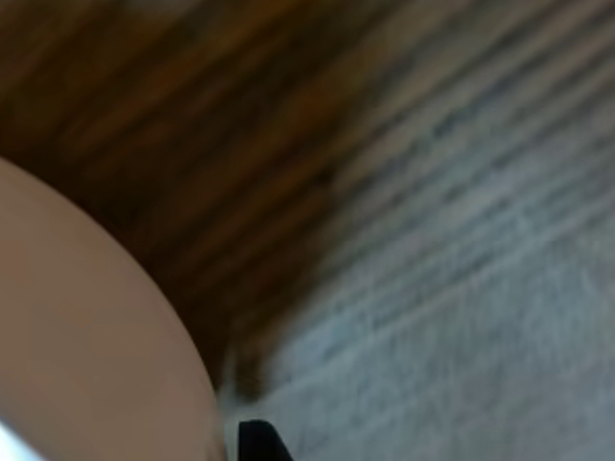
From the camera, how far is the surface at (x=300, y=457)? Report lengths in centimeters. approximately 11.2 centimeters
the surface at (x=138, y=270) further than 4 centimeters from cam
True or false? true
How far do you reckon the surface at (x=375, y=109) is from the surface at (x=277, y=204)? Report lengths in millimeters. approximately 18 millimeters
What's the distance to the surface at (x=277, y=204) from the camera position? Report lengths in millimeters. approximately 91 millimeters
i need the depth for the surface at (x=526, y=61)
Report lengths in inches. approximately 3.3 inches
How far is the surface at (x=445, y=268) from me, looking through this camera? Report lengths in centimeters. approximately 9.7 centimeters
